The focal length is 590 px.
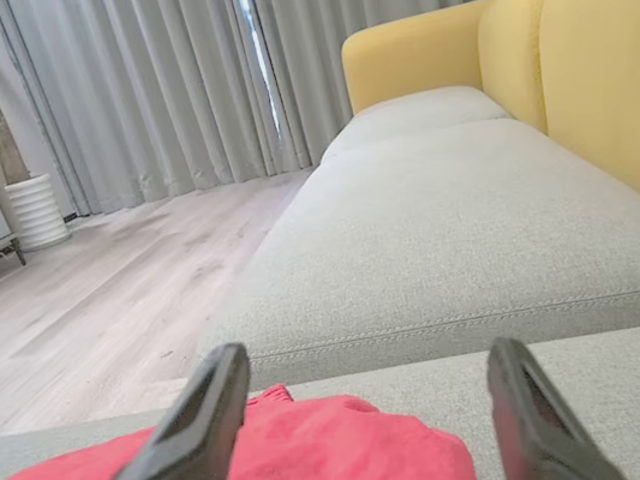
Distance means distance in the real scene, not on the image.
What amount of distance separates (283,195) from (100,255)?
0.911 metres

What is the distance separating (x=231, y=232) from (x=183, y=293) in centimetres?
66.6

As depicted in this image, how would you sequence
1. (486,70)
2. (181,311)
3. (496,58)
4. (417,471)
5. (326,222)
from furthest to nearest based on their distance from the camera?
(486,70), (496,58), (181,311), (326,222), (417,471)

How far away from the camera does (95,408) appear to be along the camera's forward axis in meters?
1.297

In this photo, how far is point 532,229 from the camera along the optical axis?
2.042 ft

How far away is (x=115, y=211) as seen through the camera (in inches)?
155.34

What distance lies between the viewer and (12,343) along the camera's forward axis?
1.878m

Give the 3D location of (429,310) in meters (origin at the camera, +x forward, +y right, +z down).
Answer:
(0.550, 0.103, 0.066)

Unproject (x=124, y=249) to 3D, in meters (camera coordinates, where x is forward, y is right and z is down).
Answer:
(2.743, -0.876, 0.048)

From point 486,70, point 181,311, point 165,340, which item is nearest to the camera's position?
point 165,340

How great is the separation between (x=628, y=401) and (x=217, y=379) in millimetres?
273

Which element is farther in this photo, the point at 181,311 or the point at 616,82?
the point at 181,311

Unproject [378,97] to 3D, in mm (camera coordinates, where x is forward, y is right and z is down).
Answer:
(2741, 268, -631)

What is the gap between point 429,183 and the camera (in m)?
0.910

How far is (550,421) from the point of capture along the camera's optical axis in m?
0.084

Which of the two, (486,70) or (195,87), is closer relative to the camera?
(486,70)

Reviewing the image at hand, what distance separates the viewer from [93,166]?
3.917m

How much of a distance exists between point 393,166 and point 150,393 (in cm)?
71.9

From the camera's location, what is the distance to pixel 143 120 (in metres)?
3.783

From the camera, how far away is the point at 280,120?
367.1cm

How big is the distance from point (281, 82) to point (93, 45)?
1.126 meters

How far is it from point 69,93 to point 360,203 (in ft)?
11.198

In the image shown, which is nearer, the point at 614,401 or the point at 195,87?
the point at 614,401
